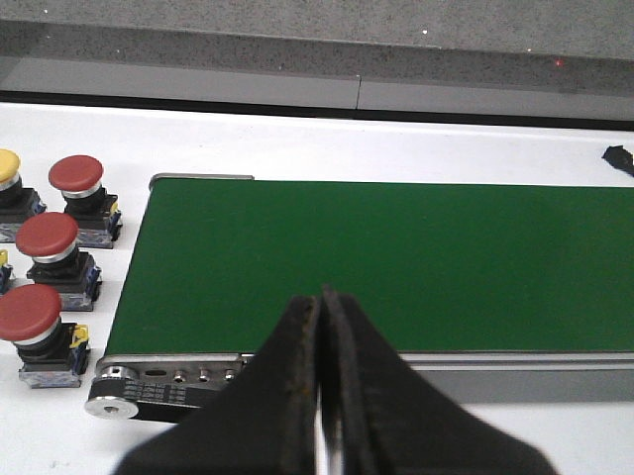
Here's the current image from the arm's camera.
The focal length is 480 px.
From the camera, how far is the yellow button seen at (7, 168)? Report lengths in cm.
36.2 cm from the camera.

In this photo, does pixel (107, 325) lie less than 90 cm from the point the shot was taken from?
yes

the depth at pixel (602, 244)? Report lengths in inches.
Depth: 14.1 in.

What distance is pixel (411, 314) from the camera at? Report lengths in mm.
Estimated at 306 mm.

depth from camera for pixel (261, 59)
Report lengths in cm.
It's roughly 50.9 cm from the lens.

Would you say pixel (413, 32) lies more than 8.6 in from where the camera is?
yes

